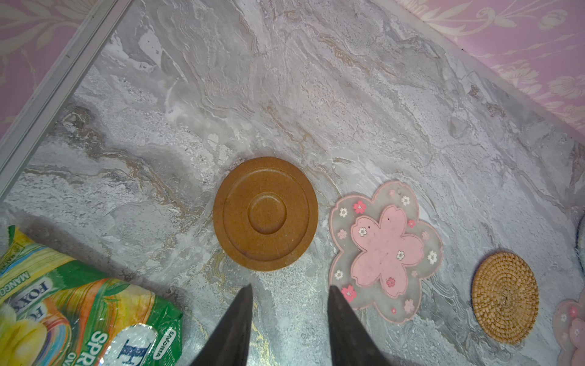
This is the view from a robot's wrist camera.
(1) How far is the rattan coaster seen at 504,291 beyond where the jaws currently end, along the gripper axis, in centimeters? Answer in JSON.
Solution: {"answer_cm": 11.7}
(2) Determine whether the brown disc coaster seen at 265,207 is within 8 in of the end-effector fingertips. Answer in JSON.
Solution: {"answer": true}
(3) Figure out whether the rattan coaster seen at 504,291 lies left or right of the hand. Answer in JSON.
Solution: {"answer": "right"}
